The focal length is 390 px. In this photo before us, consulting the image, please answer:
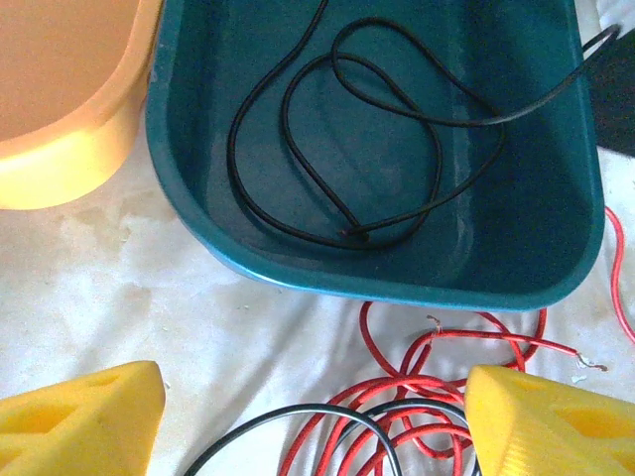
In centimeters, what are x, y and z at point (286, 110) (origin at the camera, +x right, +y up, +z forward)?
(-1.2, 6.3, 18.7)

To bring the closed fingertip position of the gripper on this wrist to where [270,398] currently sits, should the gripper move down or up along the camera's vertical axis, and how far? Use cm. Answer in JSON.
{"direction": "down", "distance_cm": 3.0}

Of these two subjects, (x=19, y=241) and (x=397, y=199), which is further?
(x=397, y=199)

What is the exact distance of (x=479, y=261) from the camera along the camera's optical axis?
192 millimetres

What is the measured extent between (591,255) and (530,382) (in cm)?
8.5

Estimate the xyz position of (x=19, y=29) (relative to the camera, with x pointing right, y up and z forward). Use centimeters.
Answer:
(-12.2, 8.9, 16.2)

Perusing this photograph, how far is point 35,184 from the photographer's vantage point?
0.112 meters

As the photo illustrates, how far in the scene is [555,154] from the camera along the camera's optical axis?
0.168 meters

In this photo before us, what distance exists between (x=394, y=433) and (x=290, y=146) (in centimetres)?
13.7

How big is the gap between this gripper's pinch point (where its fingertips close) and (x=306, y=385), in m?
0.074

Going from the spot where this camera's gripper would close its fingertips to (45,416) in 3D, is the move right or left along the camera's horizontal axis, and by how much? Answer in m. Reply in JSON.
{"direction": "left", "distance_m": 0.051}

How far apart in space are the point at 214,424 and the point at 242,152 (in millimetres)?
115

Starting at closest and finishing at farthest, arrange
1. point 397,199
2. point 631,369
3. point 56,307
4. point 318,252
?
point 56,307 < point 318,252 < point 397,199 < point 631,369

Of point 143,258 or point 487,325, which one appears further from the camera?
point 487,325

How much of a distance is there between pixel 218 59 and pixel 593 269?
23.8 cm

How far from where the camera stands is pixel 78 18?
0.171 metres

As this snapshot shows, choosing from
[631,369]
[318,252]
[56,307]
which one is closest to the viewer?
[56,307]

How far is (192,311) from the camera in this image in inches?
6.21

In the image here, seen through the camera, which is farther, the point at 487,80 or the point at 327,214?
the point at 487,80

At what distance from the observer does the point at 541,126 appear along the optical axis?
17.7 centimetres

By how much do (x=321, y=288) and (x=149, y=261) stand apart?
3.36 inches

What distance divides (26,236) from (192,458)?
0.105 m

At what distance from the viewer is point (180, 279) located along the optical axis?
16.0 cm

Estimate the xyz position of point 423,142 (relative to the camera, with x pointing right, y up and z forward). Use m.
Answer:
(0.061, 0.053, 0.210)

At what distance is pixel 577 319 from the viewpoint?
0.705 feet

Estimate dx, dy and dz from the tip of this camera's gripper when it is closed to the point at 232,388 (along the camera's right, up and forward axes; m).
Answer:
(-0.032, -0.024, 0.061)

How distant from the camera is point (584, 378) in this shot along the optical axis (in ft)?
0.677
